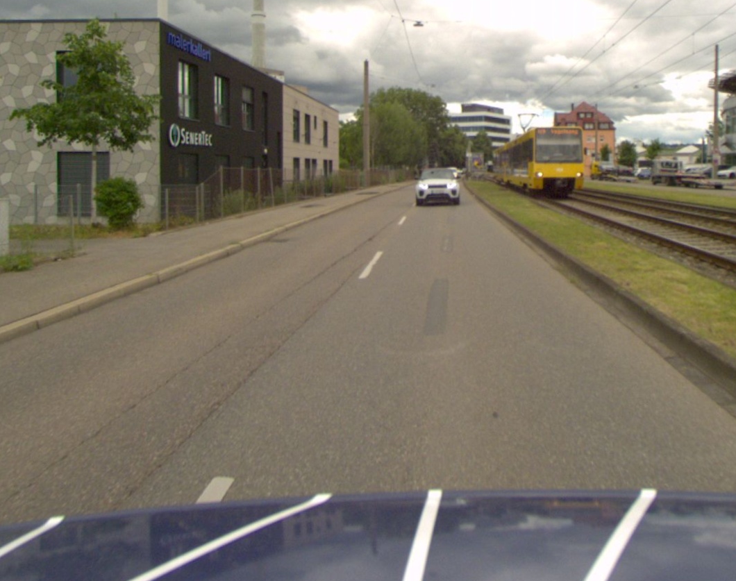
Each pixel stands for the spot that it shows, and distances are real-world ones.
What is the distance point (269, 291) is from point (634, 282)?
4937 millimetres

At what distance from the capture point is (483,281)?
29.0 feet

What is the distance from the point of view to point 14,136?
81.8ft

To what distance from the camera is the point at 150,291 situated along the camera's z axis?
9.67 m

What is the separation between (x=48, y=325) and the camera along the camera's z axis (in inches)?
292

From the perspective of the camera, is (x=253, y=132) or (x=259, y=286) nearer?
(x=259, y=286)

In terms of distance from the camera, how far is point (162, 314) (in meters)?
8.25

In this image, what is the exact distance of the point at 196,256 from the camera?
41.5 feet

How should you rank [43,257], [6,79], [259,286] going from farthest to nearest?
[6,79] > [43,257] > [259,286]

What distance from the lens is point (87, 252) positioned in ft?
40.7

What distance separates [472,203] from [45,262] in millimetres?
16998

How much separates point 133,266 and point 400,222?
968 cm

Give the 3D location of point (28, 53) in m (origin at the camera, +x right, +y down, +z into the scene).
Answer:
(-12.73, -9.05, 24.19)

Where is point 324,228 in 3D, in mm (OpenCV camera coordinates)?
(-1195, -1867, 18777)

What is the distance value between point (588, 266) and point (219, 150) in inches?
967

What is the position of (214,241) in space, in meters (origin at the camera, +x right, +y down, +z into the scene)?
(-3.40, -1.19, 14.90)

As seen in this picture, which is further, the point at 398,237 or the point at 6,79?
the point at 6,79

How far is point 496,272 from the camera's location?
9.48 metres

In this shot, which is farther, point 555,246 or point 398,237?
point 398,237

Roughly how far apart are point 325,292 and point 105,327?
2.77 m

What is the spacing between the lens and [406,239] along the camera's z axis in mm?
15341

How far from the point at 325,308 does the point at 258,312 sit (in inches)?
31.4

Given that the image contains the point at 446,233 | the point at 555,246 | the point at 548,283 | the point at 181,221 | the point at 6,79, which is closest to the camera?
the point at 548,283
